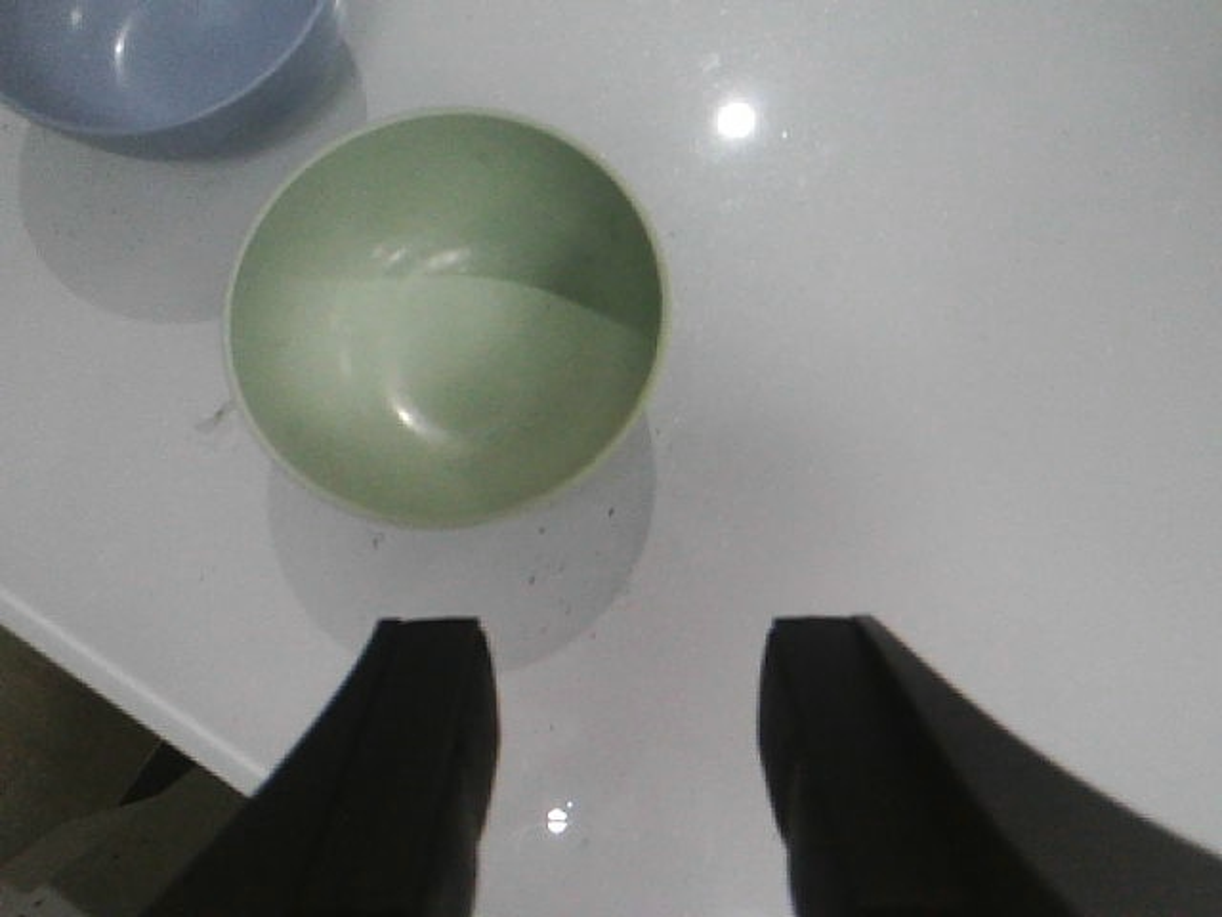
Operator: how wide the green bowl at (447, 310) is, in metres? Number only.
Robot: 0.130
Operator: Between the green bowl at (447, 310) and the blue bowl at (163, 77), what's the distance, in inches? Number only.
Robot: 6.2
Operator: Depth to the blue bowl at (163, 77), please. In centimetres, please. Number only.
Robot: 37.1
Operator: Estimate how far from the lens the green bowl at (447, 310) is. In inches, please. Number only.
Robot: 13.1
